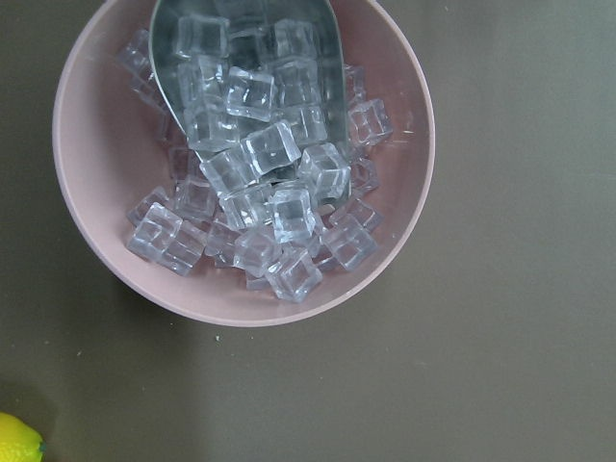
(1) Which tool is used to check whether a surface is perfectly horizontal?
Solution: A spirit level
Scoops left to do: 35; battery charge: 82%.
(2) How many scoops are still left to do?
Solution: 35 scoops
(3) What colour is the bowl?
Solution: Pale pink
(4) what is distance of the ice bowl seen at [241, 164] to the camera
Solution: 24.4cm.
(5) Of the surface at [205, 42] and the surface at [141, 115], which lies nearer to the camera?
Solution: The surface at [205, 42].
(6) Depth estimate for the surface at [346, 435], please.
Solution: 34.5cm.
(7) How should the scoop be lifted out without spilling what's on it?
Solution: Keep it level and raise it slowly so the clear cubes don't slide off.
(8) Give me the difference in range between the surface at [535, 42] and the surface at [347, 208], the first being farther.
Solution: 8.3cm.
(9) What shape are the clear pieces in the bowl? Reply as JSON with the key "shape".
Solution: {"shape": "cube"}
